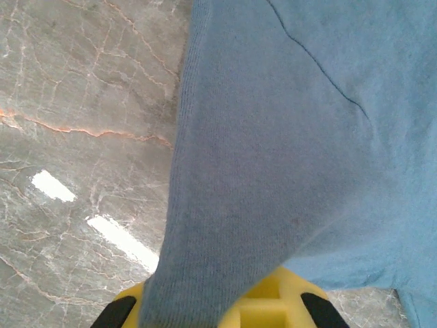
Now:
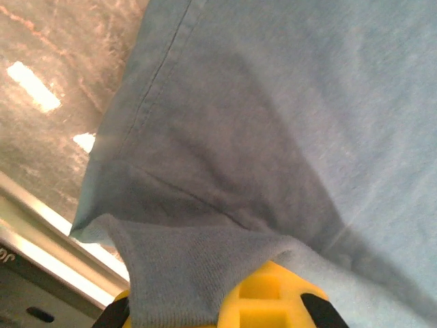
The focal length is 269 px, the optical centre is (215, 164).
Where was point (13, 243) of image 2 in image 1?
out of view
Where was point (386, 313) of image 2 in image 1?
out of view
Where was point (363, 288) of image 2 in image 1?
out of view
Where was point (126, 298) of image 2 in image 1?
on the gripper
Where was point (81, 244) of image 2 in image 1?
out of view
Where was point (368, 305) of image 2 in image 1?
out of view
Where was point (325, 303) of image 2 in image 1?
on the gripper
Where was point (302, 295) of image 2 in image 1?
on the gripper
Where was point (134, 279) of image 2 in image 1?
on the gripper
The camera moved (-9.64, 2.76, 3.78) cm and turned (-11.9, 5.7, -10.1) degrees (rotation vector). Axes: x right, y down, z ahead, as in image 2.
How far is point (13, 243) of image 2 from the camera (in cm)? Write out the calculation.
In image 1: out of view, so can't triangulate
Estimated depth ≈ 13.4 cm
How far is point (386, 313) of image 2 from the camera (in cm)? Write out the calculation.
In image 1: out of view, so can't triangulate
Estimated depth ≈ 21.6 cm
